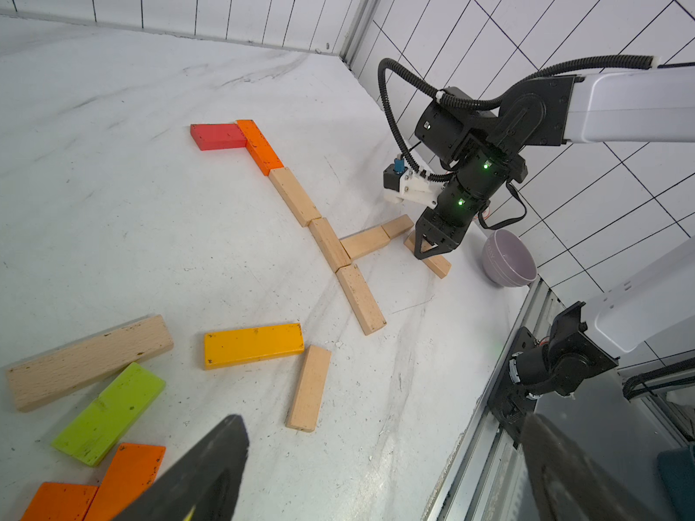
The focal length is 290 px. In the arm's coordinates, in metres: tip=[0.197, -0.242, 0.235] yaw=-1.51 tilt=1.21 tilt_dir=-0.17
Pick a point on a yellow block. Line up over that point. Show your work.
Yellow block: pixel (253, 345)
Spot straight below the gripper: (241, 479)
Offset right in the picture ≈ -0.019 m (as if seen from straight overhead; perspective puts the point's pixel right of the landing spot)
Offset up in the picture ≈ 0.098 m
Picture right, in the arm's axes = (cos(yaw), sin(yaw)) = (cos(-1.51), sin(-1.51)) = (0.061, -0.998)
Picture up, in the arm's axes = (-sin(yaw), cos(yaw)) = (0.998, 0.061)
Move = offset right × picture right + offset up × picture up = -0.019 × (0.061, -0.998) + 0.098 × (0.998, 0.061) = (0.097, 0.025) m
Target = tip + move = (0.197, -0.242) + (0.097, 0.025) = (0.294, -0.217) m
Distance to move = √(0.097² + 0.025²) = 0.100 m
Lined up to begin with (within 0.02 m)? 0.100 ≥ 0.02, so no
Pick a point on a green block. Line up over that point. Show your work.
Green block: pixel (110, 413)
Spot straight below the gripper: (241, 479)
Offset right in the picture ≈ -0.102 m
Offset up in the picture ≈ 0.033 m
Picture right, in the arm's axes = (cos(yaw), sin(yaw)) = (cos(-1.51), sin(-1.51)) = (0.061, -0.998)
Picture up, in the arm's axes = (-sin(yaw), cos(yaw)) = (0.998, 0.061)
Move = offset right × picture right + offset up × picture up = -0.102 × (0.061, -0.998) + 0.033 × (0.998, 0.061) = (0.027, 0.104) m
Target = tip + move = (0.197, -0.242) + (0.027, 0.104) = (0.224, -0.138) m
Distance to move = √(0.027² + 0.104²) = 0.107 m
Lined up to begin with (within 0.02 m)? 0.107 ≥ 0.02, so no
